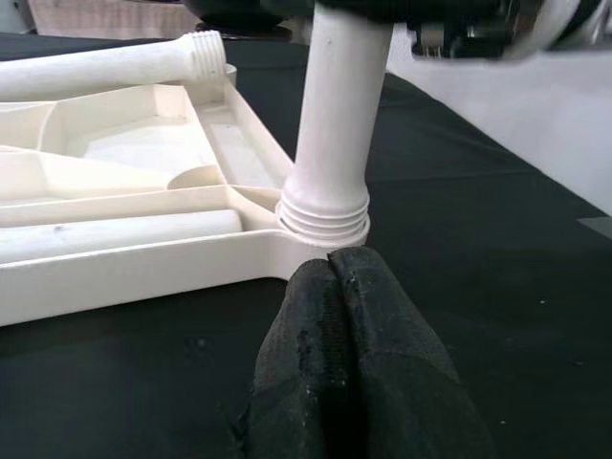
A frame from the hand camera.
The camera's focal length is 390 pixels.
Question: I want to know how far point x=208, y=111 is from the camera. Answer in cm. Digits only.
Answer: 39.3

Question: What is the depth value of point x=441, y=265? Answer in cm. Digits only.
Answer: 26.3

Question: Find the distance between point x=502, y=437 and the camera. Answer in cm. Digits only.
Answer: 17.0

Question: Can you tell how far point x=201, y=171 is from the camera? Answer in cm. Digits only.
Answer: 23.5

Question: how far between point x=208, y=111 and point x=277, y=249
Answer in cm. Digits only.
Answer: 24.7

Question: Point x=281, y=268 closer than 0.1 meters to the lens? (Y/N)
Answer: N

